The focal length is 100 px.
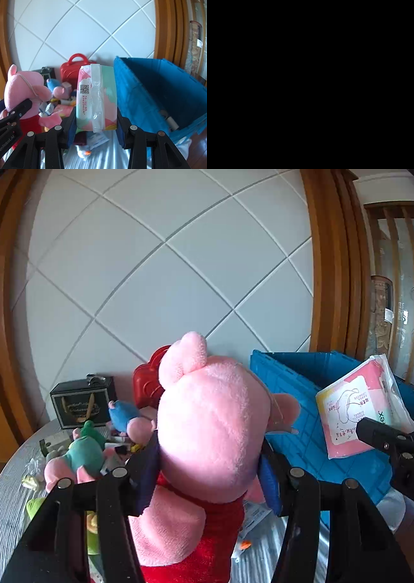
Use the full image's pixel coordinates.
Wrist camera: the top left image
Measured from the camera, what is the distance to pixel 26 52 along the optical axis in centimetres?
66.4

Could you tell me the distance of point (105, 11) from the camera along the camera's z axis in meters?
0.632

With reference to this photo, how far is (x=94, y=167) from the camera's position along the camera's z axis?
0.293 metres

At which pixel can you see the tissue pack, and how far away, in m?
(96, 97), 0.095 m

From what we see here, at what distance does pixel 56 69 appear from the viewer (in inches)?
32.13

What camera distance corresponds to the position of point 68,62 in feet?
2.204

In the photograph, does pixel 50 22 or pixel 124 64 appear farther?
pixel 50 22

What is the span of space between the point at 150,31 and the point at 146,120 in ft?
2.917

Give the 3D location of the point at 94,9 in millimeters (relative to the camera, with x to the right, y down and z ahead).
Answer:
(-64, -606, 614)

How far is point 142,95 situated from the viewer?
0.254 metres

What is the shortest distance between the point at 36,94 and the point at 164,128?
0.238 m

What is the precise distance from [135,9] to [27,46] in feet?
3.464

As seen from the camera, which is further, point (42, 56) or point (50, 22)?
point (42, 56)

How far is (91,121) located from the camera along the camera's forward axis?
0.292ft

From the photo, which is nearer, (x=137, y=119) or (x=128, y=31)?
(x=137, y=119)

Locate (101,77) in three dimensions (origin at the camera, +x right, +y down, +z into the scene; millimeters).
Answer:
(-2, -7, 101)

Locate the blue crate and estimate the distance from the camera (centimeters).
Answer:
(168,96), 56.1 centimeters

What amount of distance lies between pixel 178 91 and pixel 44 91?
2.144ft

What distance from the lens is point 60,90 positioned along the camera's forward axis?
557 mm

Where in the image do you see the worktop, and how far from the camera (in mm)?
[105,162], 315 mm
